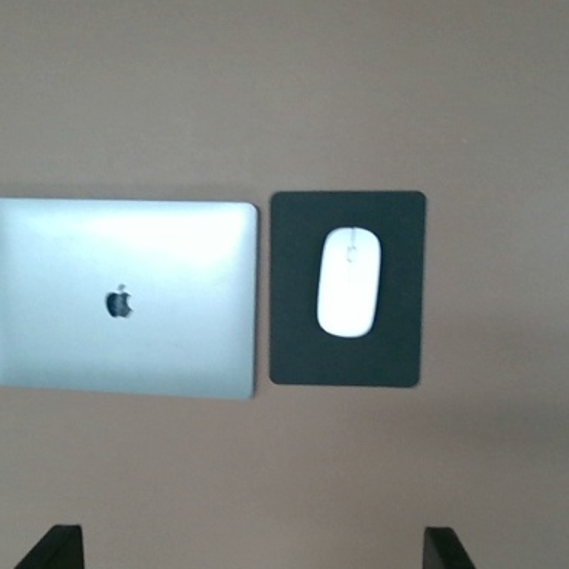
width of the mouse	6.0 centimeters
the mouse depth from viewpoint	60.3 centimeters
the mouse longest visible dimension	11.6 centimeters
